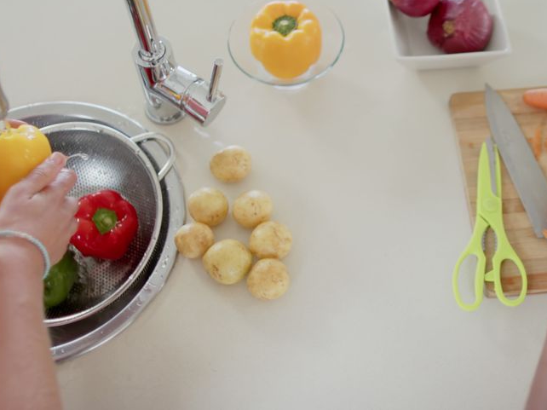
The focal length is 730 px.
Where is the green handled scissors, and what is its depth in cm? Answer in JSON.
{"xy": [480, 228], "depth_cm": 82.1}
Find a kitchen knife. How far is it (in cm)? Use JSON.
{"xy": [526, 173], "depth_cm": 84.8}
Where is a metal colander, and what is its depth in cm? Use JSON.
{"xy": [95, 176], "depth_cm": 88.8}
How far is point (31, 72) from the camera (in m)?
0.93
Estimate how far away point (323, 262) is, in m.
0.82
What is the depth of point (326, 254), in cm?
82.7
